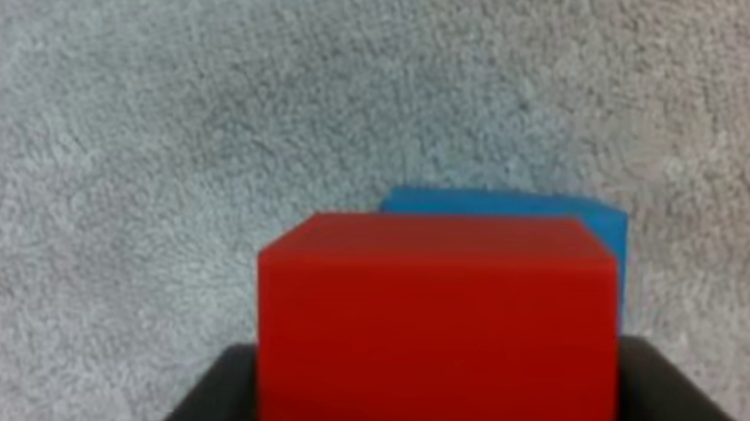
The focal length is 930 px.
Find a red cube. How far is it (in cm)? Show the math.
Location: (438, 356)
Opposite edges: (259, 385), (615, 385)
Span in the image = 615 − 259 = 356 px
True span ≈ 4.0 cm
Depth = focal length × true span / span in the image = 930 × 4.0 / 356 = 10.4 cm
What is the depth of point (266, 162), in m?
0.196
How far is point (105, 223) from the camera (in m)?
0.198
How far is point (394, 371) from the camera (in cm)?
10.3
